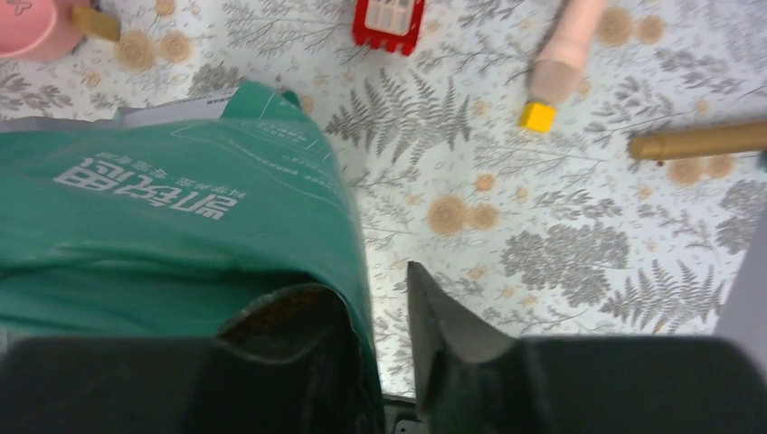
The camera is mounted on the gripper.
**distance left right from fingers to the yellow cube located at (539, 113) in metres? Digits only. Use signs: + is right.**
0.157

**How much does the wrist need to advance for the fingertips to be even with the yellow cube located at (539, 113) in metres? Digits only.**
0.261

